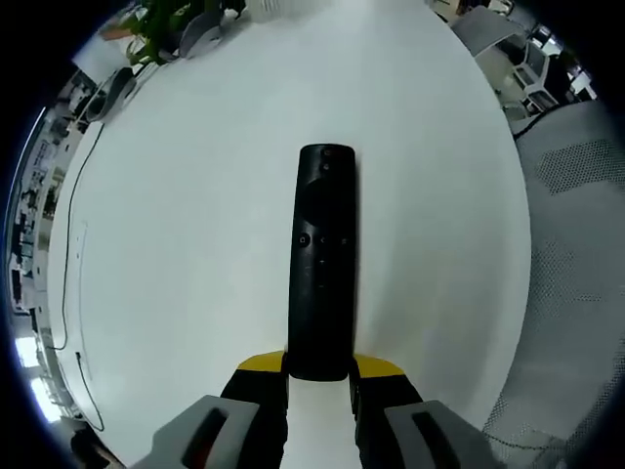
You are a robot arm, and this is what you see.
Input: What does the black remote control measure across? Reply in plain English.
Output: I'd put it at 36 millimeters.
